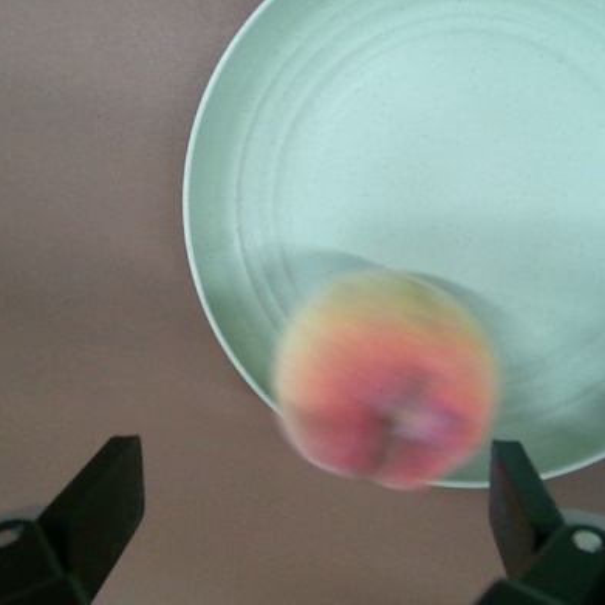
Query: Where does the blurred yellow-pink peach lie vertically with respect to the gripper's line of approach, according to the wrist camera?
Result: up by 2 millimetres
Query: The blurred yellow-pink peach — how far ahead of the fingertips along the approach axis?
(A) 54 millimetres (B) 32 millimetres (C) 19 millimetres (D) 11 millimetres
Result: A
Query: Identify whether the blurred yellow-pink peach is left or right of the gripper in the image.
(A) left (B) right
Result: B
